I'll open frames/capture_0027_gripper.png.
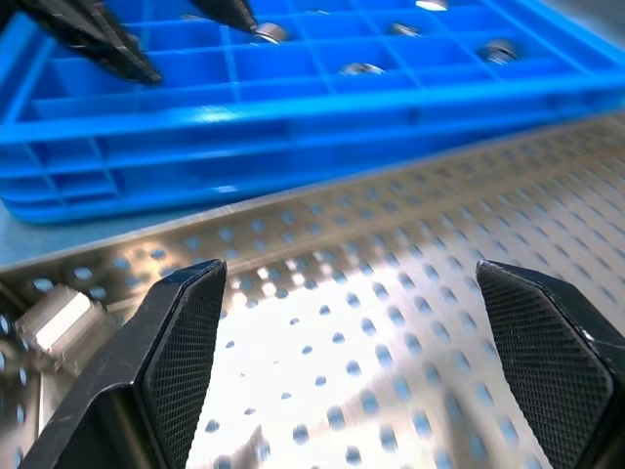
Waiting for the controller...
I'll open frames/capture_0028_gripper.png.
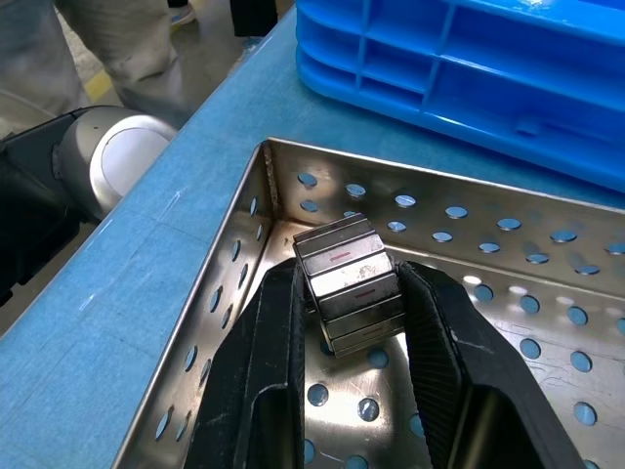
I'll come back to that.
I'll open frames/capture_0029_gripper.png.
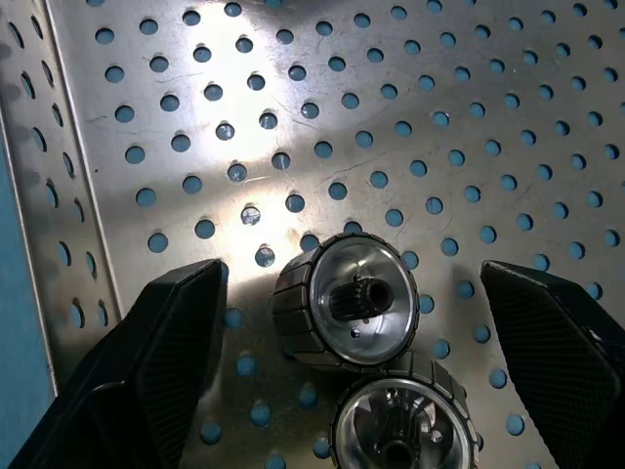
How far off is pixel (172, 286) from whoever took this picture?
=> Depth: 0.08 metres.
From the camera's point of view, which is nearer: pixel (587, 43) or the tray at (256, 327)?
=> The tray at (256, 327) is closer.
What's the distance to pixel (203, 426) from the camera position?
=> I'd estimate 0.10 metres.
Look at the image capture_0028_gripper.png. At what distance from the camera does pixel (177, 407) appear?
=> 0.09 metres from the camera.
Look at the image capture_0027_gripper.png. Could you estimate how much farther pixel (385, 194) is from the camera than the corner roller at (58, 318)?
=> Close to 0.06 metres.
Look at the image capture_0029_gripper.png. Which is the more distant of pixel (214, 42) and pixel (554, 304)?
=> Pixel (214, 42) is further.
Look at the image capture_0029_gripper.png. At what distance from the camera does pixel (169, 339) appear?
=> About 0.07 metres from the camera.
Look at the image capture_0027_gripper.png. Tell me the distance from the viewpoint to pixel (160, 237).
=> I'd estimate 0.16 metres.
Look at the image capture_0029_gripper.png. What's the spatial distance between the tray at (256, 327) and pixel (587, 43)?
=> My estimate is 0.17 metres.
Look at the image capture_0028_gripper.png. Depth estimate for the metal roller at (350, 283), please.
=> Roughly 0.09 metres from the viewpoint.
